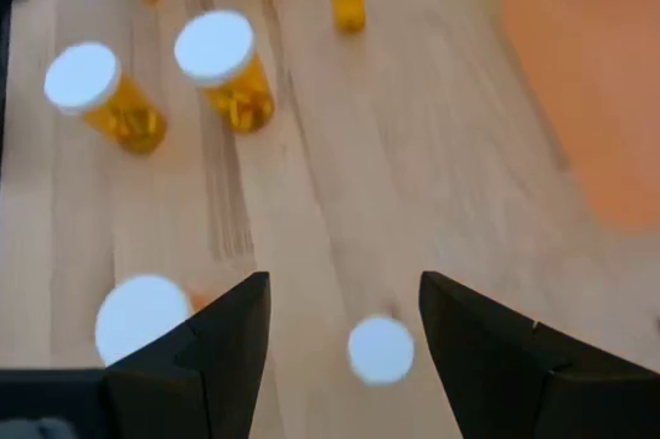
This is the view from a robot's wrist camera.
### Which side of the small-capped bottle seen at 380,350 needs a block so the large-capped bottle seen at 143,318 can't slide sideways into it, left or right, from the camera's view?
a: right
b: left
b

### If the large-capped bottle seen at 143,318 were stacked directly on top of the small-capped bottle seen at 380,350, which way would the large-capped bottle seen at 143,318 have to shift sideways in the image: right or left?
a: left
b: right
b

